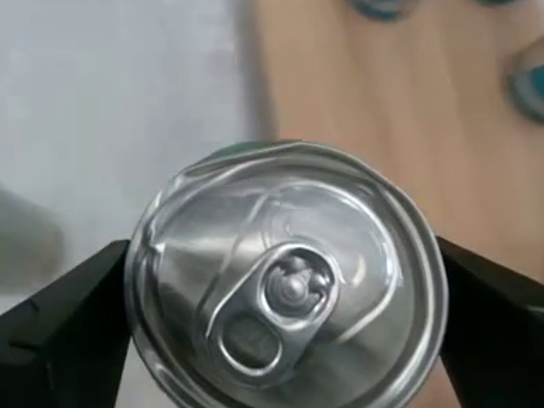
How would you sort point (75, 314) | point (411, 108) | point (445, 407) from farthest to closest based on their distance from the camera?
point (411, 108) > point (445, 407) > point (75, 314)

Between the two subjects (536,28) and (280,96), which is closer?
(280,96)

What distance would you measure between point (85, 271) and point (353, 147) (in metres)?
0.211

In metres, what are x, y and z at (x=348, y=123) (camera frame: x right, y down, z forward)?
(0.045, -0.048, 0.277)

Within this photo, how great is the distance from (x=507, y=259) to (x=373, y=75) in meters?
0.134

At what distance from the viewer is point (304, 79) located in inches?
10.91

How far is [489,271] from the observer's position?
89mm

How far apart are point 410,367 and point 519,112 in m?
0.267

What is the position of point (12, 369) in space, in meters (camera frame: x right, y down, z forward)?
(-0.033, 0.021, 0.055)

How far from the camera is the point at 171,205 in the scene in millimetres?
81

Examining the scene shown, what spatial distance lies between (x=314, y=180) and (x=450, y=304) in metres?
0.036

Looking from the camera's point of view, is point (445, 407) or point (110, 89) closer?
point (445, 407)

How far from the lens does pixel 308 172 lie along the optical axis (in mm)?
85

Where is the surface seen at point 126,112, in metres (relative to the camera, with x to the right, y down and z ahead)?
(-0.098, -0.062, 0.300)

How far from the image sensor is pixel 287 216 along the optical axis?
0.082 metres

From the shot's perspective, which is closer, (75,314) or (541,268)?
(75,314)

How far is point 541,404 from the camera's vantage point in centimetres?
7.0

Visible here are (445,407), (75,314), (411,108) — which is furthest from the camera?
(411,108)

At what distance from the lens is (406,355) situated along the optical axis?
81 millimetres

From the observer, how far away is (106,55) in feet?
1.002

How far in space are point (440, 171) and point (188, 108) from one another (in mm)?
165

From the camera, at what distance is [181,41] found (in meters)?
0.317

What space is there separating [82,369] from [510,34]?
1.079 feet
